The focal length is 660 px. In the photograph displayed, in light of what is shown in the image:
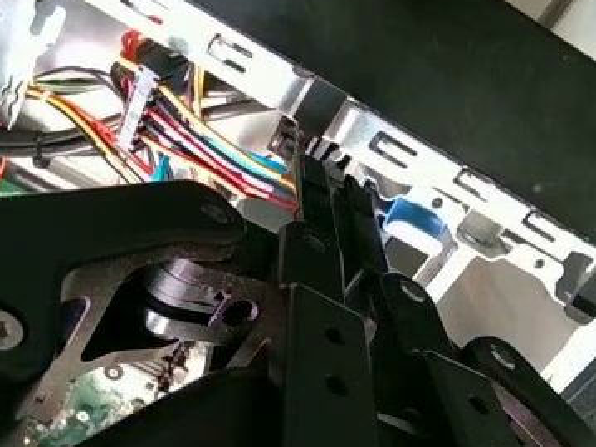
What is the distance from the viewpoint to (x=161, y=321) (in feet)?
0.35

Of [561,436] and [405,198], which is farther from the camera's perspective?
[405,198]

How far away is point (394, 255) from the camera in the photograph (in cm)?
19.3

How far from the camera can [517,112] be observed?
15.7cm

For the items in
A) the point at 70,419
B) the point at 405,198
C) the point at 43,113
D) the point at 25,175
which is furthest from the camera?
the point at 70,419

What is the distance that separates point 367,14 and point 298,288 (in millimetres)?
76

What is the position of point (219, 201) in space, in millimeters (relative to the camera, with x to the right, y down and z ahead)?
(-14, -4, 117)

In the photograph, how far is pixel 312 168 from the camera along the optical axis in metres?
0.16

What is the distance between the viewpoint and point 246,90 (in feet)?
0.53

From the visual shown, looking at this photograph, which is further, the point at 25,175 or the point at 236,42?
the point at 25,175

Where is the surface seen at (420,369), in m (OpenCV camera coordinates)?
(0.020, 0.023, 0.105)

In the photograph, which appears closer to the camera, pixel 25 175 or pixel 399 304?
pixel 399 304

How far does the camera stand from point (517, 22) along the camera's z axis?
0.490 feet

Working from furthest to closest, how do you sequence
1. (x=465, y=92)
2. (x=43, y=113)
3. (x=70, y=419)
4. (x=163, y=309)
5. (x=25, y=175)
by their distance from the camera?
1. (x=70, y=419)
2. (x=25, y=175)
3. (x=43, y=113)
4. (x=465, y=92)
5. (x=163, y=309)

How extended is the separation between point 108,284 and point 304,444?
0.131ft

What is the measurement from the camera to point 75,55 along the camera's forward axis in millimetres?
322

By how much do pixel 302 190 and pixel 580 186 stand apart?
0.07 metres

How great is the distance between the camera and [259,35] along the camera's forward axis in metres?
0.15

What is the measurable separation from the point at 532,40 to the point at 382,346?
81mm

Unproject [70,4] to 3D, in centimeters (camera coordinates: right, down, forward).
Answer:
(-10.8, -10.4, 31.0)

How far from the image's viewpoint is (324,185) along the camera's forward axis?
15.6 centimetres

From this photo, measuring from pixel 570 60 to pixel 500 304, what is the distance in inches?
5.56

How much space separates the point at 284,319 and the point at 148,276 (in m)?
0.03
